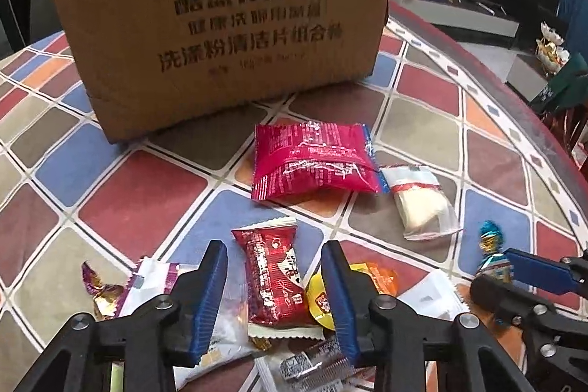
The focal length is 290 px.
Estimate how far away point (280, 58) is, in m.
0.191
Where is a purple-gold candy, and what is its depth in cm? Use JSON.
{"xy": [103, 287], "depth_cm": 11.7}
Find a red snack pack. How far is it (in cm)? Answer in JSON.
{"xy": [272, 278], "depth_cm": 12.0}
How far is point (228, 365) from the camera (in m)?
0.110
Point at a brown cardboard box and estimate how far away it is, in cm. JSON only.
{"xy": [221, 14], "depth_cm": 15.0}
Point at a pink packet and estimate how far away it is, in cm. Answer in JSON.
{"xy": [312, 158], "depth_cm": 16.0}
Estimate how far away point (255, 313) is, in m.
0.116
